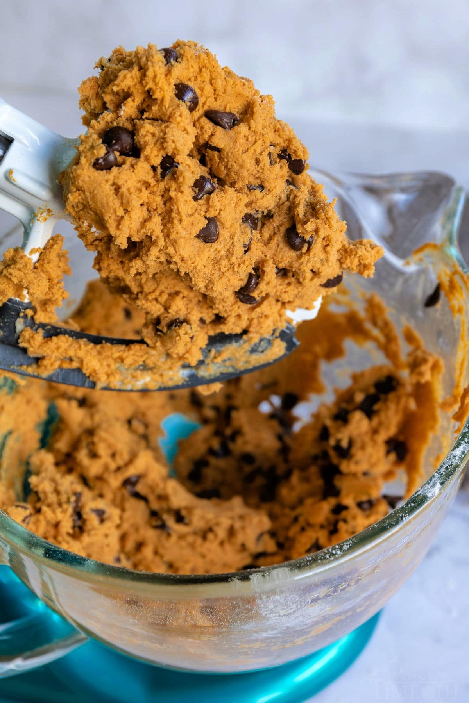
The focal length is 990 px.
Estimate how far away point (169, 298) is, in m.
0.438
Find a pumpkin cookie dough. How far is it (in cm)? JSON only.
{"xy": [202, 202], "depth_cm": 38.8}
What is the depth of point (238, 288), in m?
0.423
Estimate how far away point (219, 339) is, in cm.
46.3
